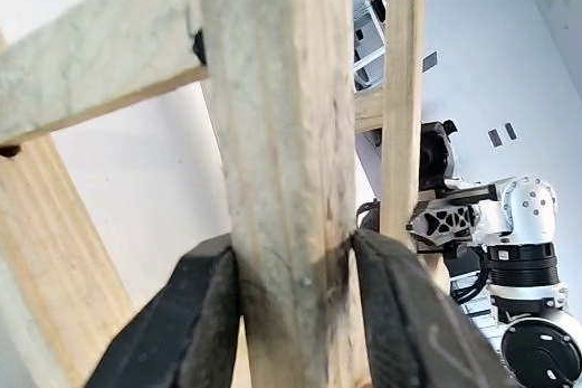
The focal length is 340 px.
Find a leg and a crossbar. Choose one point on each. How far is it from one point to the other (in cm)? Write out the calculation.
Leg: at (283, 135), depth ≈ 7.0 cm
Crossbar: at (82, 68), depth ≈ 9.4 cm
Gap in the image plane ≈ 6.1 cm
Depth gap = 9.4 − 7.0 = 2.4 cm
Straight-line distance = √(gap in the image plane² + depth gap²) = √(6.1² + 2.4²) = 6.6 cm
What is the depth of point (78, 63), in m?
0.094
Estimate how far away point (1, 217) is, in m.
0.114
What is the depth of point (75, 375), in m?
0.118
